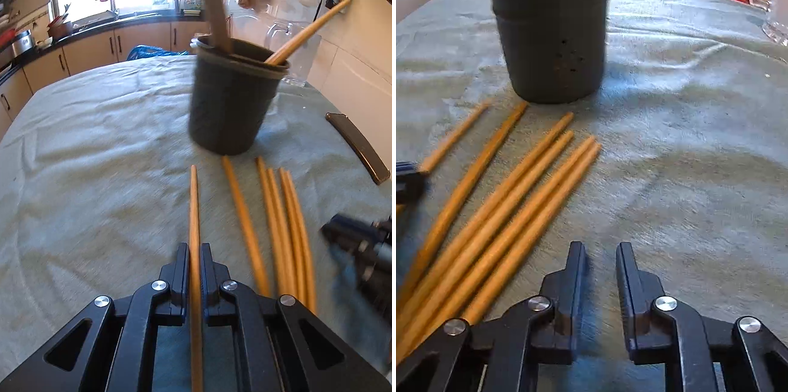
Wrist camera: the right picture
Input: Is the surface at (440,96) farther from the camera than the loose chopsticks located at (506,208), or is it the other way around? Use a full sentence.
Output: Of the pair the surface at (440,96) and the loose chopsticks located at (506,208), the one farther out is the surface at (440,96).
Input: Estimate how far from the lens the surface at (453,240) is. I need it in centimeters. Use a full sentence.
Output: The estimated depth of the surface at (453,240) from the camera is 13.4 cm.
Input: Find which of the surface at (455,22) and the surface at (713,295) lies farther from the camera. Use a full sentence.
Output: Of the surface at (455,22) and the surface at (713,295), the more distant from the viewpoint is the surface at (455,22).
